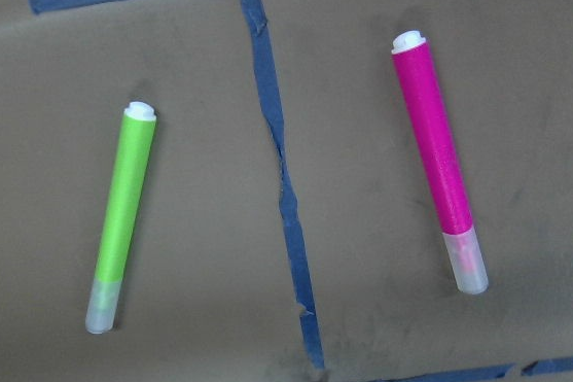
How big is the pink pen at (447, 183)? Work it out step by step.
Real span ≈ 13.5 cm
Edges: (405, 33), (479, 292)
Span in pixels = √((479 - 405)² + (292 - 33)²) = 269 px
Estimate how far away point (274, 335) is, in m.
0.282
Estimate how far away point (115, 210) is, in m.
0.246
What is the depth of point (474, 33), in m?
0.214
